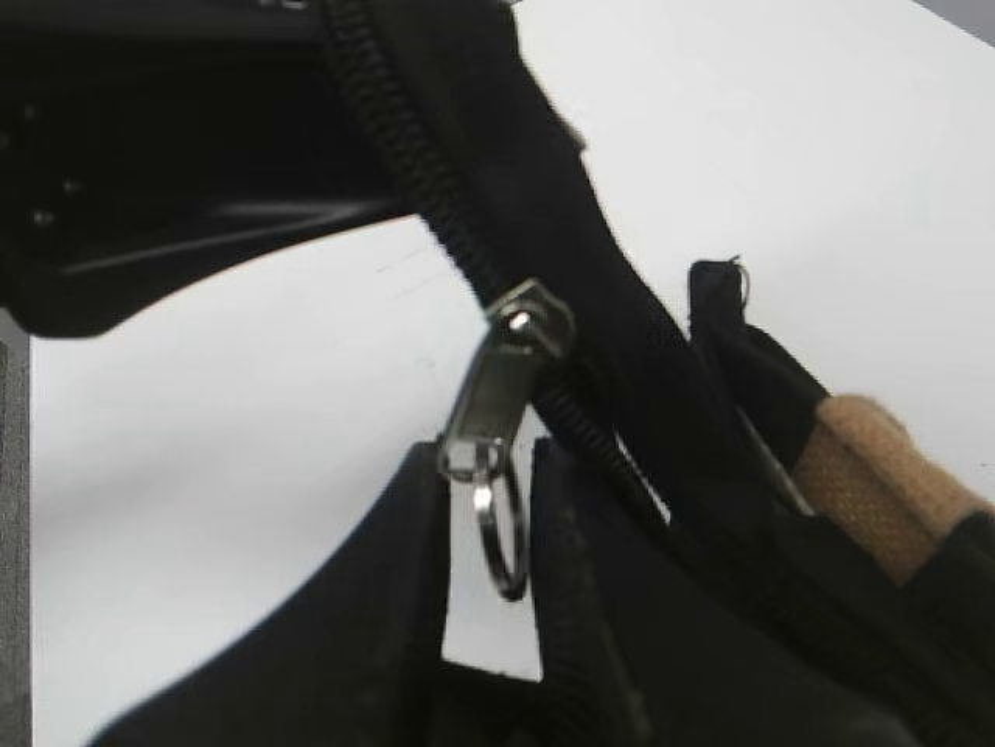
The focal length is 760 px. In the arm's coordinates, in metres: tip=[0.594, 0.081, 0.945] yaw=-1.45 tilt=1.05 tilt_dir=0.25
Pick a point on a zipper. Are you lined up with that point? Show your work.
Zipper: pixel (506, 382)
Going straight down, the gripper lands at: (493, 505)
Gap right in the picture ~ 0.007 m
Gap up in the picture ~ 0.007 m
Picture right, in the arm's axes = (cos(yaw), sin(yaw)) = (cos(-1.45), sin(-1.45)) = (0.121, -0.993)
Picture up, in the arm's axes = (-sin(yaw), cos(yaw)) = (0.993, 0.121)
Move = gap right * picture right + gap up * picture up = 0.007 * (0.121, -0.993) + 0.007 * (0.993, 0.121) = (0.008, -0.006) m
Goal = tip + move = (0.594, 0.081) + (0.008, -0.006) = (0.602, 0.075) m
Distance to move = sqrt(0.008**2 + (-0.006)**2) = 0.010 m
Lined up (within 0.02 m)? 0.010 < 0.02, so yes
